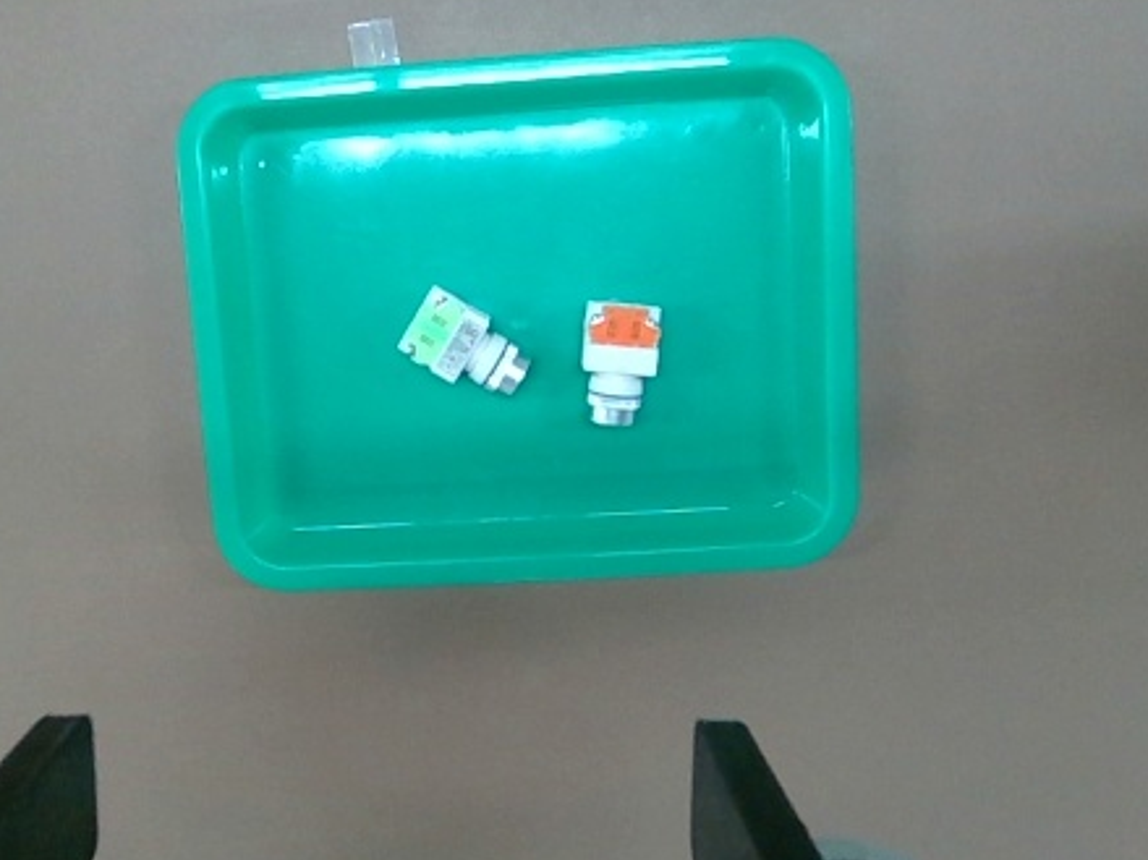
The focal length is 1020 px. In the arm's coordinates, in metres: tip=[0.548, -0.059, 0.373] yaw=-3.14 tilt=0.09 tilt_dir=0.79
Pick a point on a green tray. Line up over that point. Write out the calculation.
Green tray: at (675, 179)
Where the gripper would land: (486, 373)
Error right in the picture ≈ 0.097 m
Error up in the picture ≈ 0.096 m
Picture right, in the arm's axes = (cos(yaw), sin(yaw)) = (cos(-3.14), sin(-3.14)) = (-1.000, -0.002)
Picture up, in the arm's axes = (-sin(yaw), cos(yaw)) = (0.002, -1.000)
Move = error right * picture right + error up * picture up = 0.097 * (-1.000, -0.002) + 0.096 * (0.002, -1.000) = (-0.097, -0.096) m
Target = tip + move = (0.548, -0.059) + (-0.097, -0.096) = (0.451, -0.155) m
Length of the move = sqrt((-0.097)^2 + (-0.096)^2) = 0.136 m
Lined up before the move (within 0.02 m)? 0.136 >= 0.02, so no
